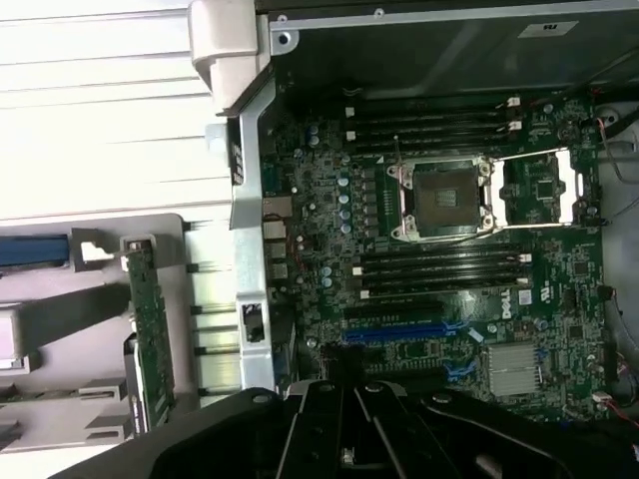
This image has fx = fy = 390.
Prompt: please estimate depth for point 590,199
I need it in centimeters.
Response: 35.5cm.

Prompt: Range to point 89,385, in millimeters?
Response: 350mm.

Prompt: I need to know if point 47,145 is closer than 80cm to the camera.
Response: Yes.

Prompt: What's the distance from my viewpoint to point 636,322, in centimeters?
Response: 37.3cm.

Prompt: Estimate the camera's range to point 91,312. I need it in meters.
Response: 0.313m.

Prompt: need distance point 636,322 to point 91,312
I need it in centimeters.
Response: 49.2cm.

